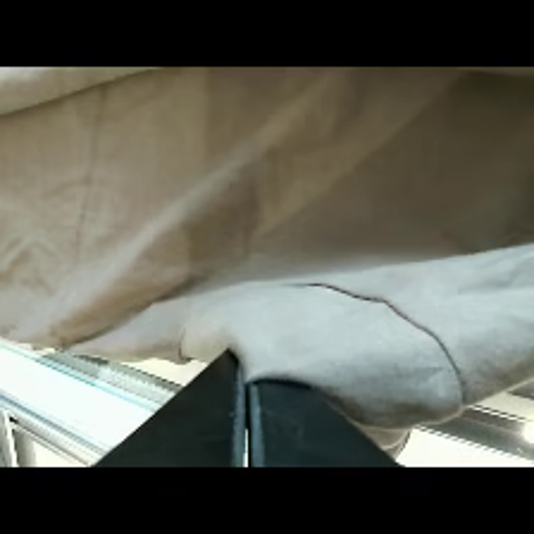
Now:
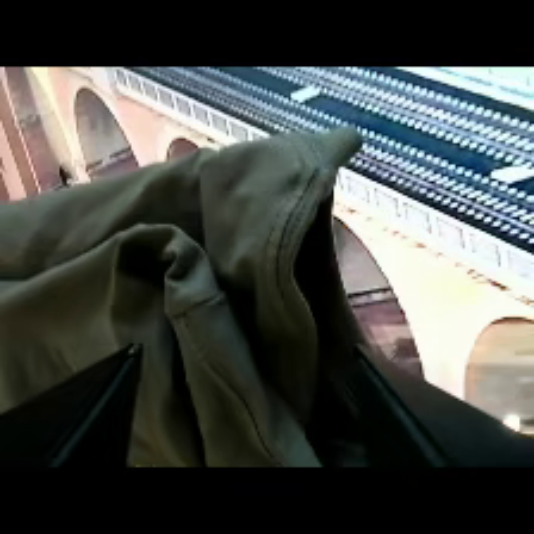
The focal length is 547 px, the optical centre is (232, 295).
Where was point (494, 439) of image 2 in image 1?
on the gripper
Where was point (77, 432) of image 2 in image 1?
on the gripper
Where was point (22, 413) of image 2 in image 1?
on the gripper
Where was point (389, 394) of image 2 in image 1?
on the gripper
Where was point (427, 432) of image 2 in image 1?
on the gripper
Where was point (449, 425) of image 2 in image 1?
on the gripper
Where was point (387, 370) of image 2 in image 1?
on the gripper
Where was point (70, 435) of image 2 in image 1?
on the gripper
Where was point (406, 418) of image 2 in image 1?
on the gripper
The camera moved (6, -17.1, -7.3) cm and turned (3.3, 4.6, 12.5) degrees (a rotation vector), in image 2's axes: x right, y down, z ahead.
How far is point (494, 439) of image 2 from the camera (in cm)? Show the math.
In image 1: it moves with the camera, so can't triangulate
Estimated depth ≈ 10.8 cm
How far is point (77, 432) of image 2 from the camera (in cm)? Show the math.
In image 1: it moves with the camera, so can't triangulate
Estimated depth ≈ 11.7 cm
